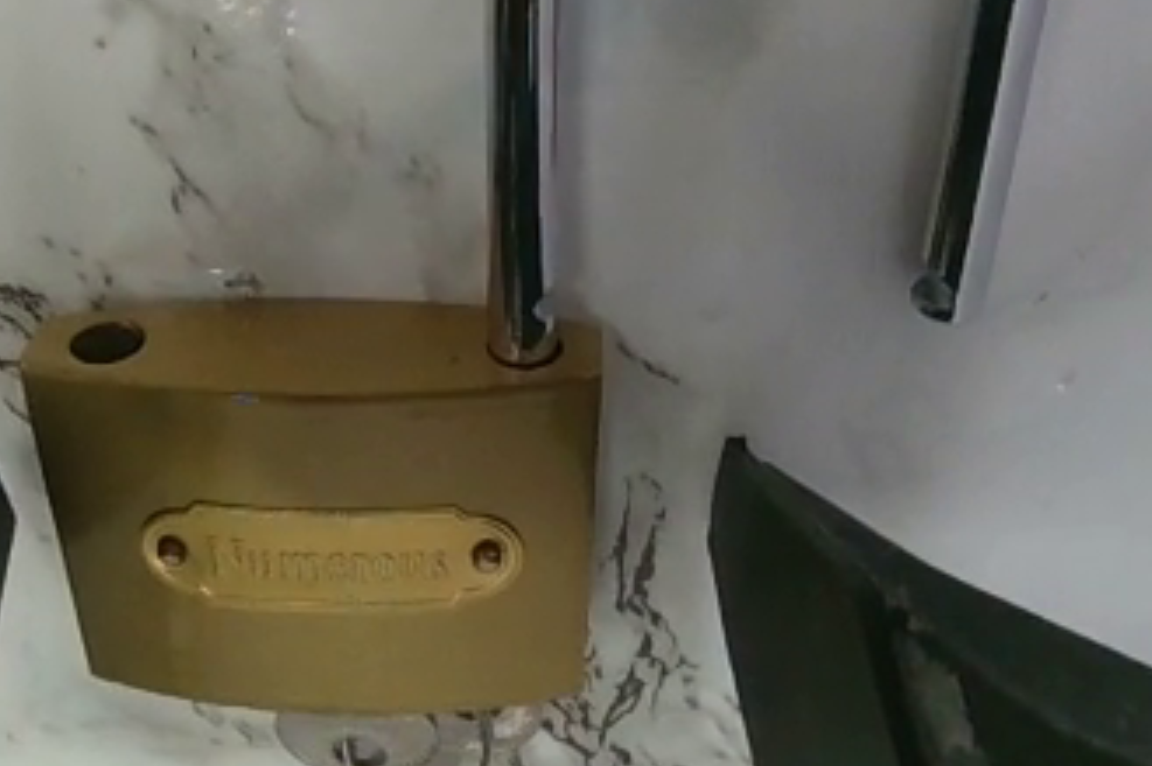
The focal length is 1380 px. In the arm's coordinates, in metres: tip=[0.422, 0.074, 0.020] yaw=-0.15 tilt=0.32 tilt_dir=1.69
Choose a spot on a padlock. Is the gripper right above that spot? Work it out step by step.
Padlock: pixel (323, 501)
Spot straight below the gripper: (352, 489)
Offset right in the image ~ -0.001 m
Offset up in the image ~ 0.007 m
Image right, in the arm's axes = (cos(yaw), sin(yaw)) = (cos(-0.15), sin(-0.15)) = (0.989, -0.149)
Image up, in the arm's axes = (-sin(yaw), cos(yaw)) = (0.149, 0.989)
Move = offset right * image right + offset up * image up = -0.001 * (0.989, -0.149) + 0.007 * (0.149, 0.989) = (0.000, 0.007) m
Goal = tip + move = (0.422, 0.074) + (0.000, 0.007) = (0.422, 0.081) m
Length of the move = sqrt(0.000**2 + 0.007**2) = 0.007 m
Lined up (within 0.02 m)? 0.007 < 0.02, so yes
